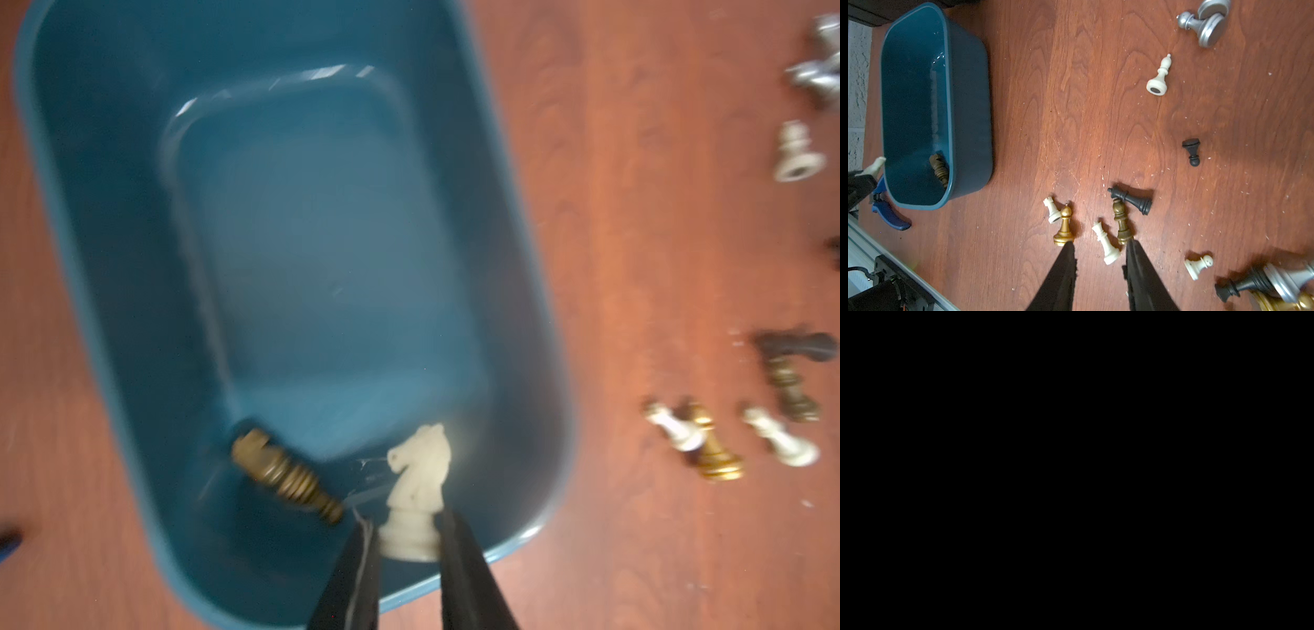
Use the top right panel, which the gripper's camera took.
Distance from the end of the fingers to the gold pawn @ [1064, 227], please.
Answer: about 14.0 cm
